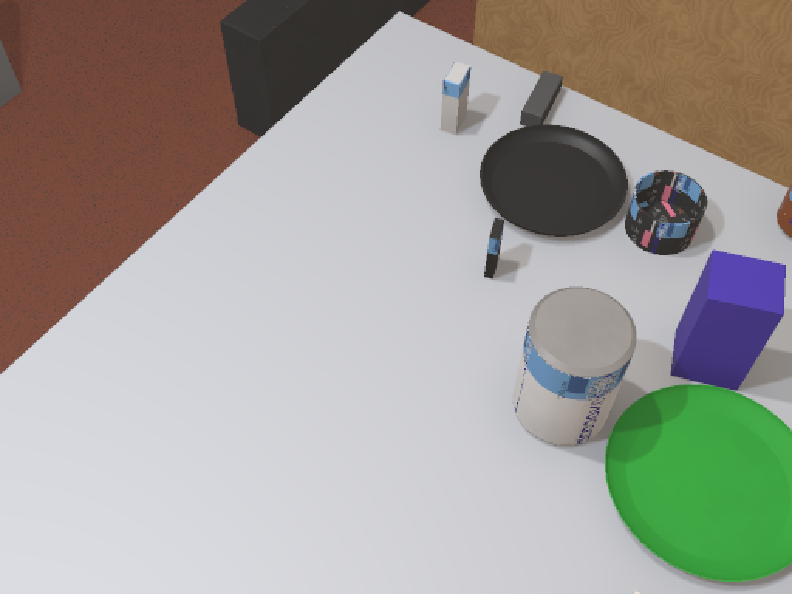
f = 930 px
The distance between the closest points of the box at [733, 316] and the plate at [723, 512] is 8 mm.
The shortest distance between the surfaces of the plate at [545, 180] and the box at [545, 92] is 6 mm.
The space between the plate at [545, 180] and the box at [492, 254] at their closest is 33 mm.
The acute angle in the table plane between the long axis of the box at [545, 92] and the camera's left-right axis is 66°.
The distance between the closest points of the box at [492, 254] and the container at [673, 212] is 119 mm.
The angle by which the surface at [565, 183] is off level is 0°.
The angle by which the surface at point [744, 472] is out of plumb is 90°.
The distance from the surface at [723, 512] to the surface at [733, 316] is 143 mm.
